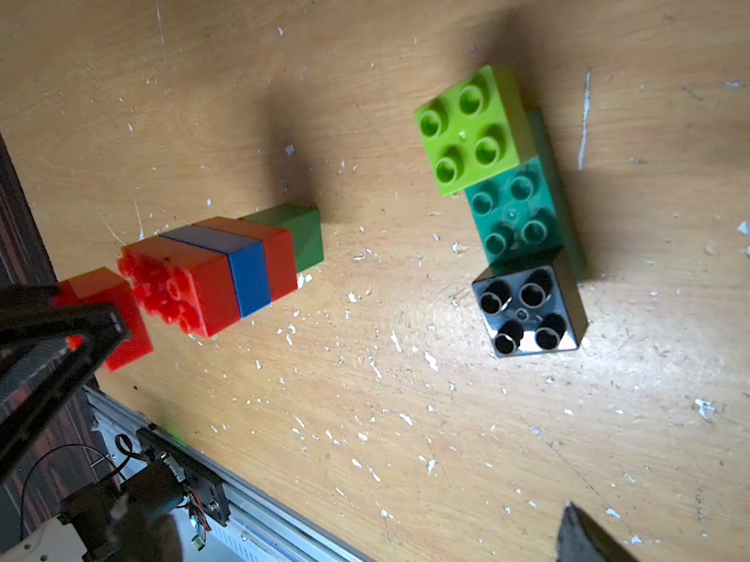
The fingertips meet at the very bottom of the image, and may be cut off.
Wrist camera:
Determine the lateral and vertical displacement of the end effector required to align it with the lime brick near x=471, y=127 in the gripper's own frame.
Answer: 3.7 cm right, 7.3 cm up
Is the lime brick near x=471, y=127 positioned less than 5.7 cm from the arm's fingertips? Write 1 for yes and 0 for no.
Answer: 0
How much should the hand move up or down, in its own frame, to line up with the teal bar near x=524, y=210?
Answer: 4.4 cm up
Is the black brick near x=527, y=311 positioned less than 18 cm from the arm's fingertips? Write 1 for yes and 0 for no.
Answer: 1
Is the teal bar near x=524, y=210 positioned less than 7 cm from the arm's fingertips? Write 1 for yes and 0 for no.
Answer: 0
